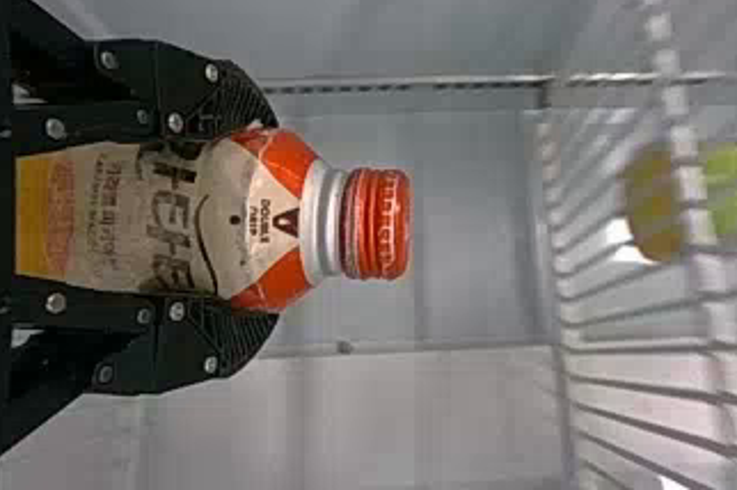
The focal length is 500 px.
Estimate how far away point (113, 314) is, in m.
0.114
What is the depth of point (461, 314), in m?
0.361
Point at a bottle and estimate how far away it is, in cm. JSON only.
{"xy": [230, 220], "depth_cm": 14.4}
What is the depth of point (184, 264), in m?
0.149
